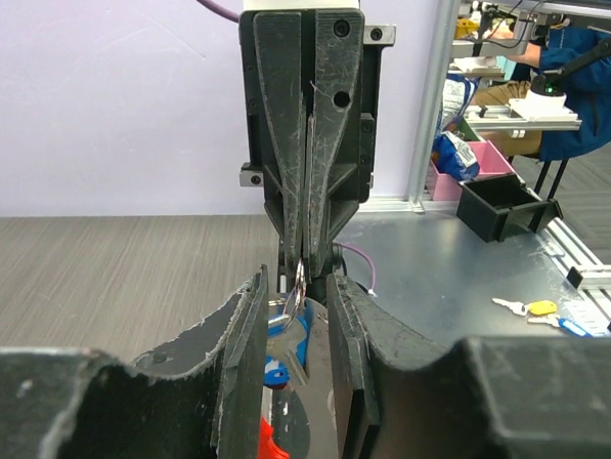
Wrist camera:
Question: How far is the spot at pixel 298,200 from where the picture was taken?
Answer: It's roughly 17.3cm from the lens.

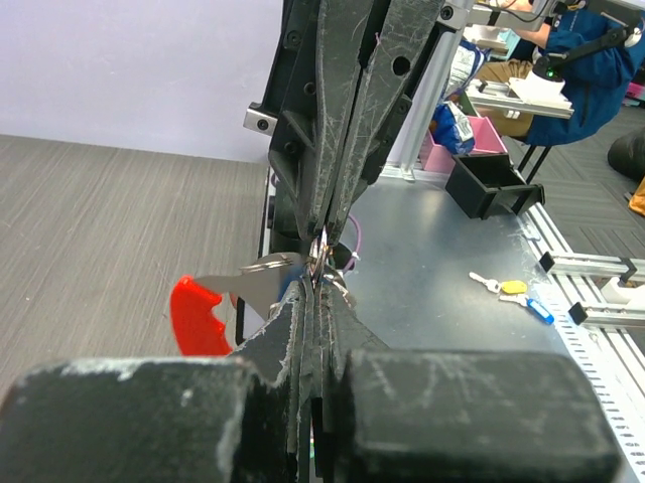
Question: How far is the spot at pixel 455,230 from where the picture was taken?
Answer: It's roughly 74.3cm from the lens.

